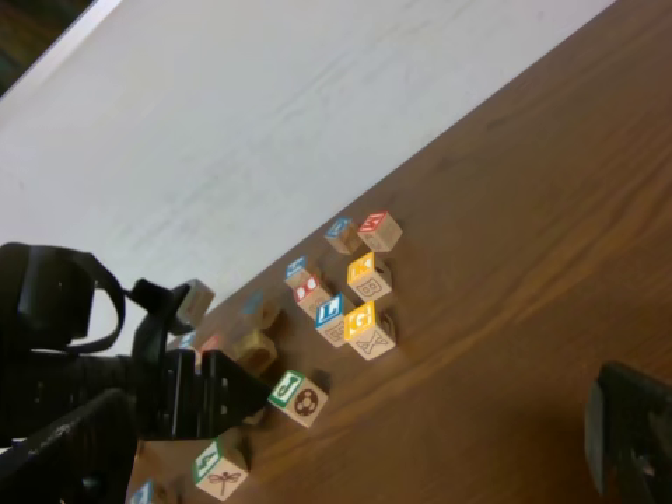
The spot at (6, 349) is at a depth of 29.7 cm.
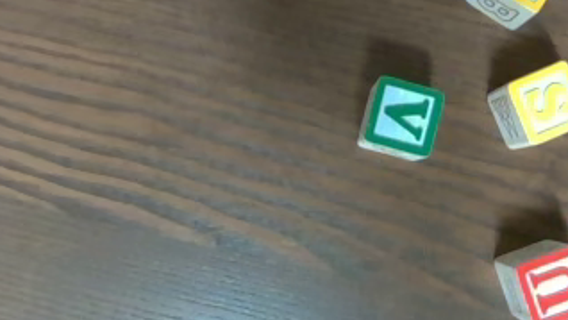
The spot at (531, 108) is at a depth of 25.4 cm.
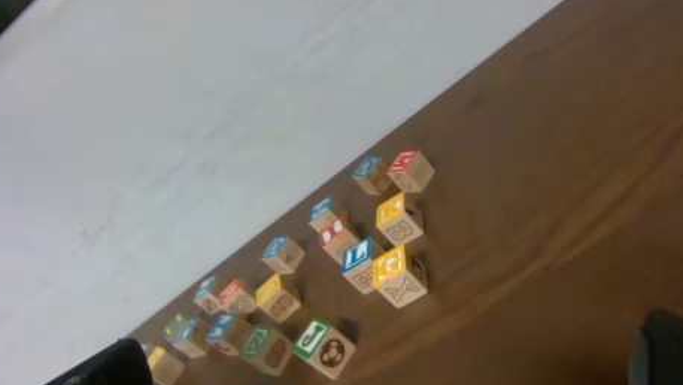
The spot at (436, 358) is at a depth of 30.8 cm.
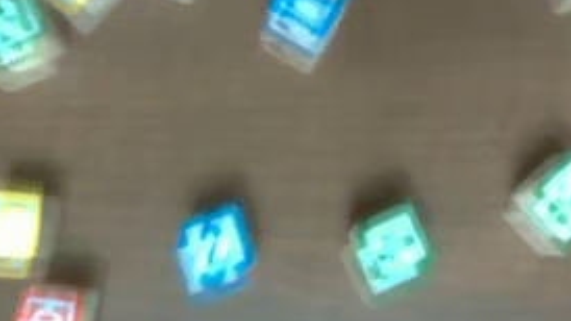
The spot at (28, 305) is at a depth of 31.0 cm.
